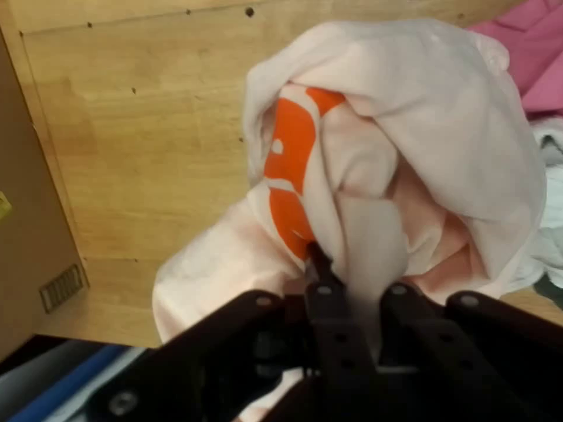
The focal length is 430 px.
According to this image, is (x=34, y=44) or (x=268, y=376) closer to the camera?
(x=268, y=376)

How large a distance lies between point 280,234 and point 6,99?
1.706 feet

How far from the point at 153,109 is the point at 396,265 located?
1.442ft

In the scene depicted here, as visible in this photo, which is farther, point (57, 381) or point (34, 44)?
point (57, 381)

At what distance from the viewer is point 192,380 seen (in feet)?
0.294

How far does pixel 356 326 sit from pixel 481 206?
0.084m

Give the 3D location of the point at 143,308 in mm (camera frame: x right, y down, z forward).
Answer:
(-206, 145, 632)

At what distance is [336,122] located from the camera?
0.154 meters

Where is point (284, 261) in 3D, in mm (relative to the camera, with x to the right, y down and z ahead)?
(1, 19, 165)

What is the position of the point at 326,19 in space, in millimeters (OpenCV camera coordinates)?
(45, -193, 436)

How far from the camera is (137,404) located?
0.082 meters

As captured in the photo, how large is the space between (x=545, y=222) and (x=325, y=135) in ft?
0.958

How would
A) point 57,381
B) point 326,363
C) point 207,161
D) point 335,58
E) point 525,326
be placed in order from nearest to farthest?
point 326,363 < point 525,326 < point 335,58 < point 207,161 < point 57,381

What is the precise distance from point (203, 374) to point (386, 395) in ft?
0.128

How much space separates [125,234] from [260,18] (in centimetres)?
33.7

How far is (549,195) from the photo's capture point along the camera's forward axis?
35.7 cm

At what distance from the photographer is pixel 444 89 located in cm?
15.0

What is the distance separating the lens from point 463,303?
0.122 metres

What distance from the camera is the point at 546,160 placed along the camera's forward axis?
0.381 m

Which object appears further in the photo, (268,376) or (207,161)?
(207,161)

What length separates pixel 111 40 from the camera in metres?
0.496

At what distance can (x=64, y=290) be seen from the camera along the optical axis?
595mm

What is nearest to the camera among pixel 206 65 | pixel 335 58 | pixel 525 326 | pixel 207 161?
pixel 525 326
